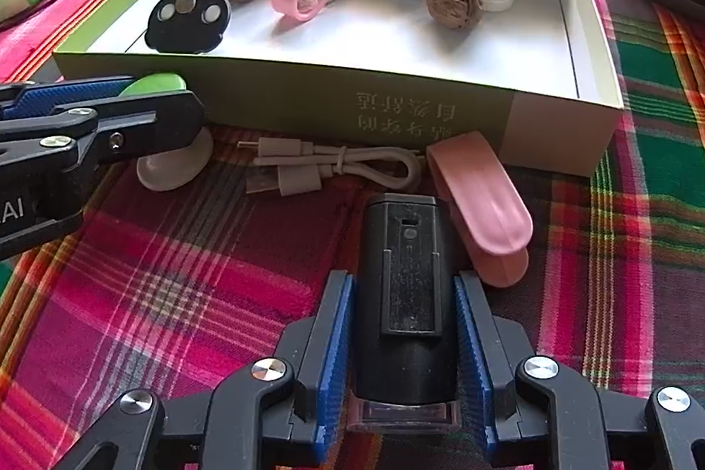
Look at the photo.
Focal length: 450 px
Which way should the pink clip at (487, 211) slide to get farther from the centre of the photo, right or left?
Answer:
right
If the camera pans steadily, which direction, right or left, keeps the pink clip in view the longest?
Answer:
right
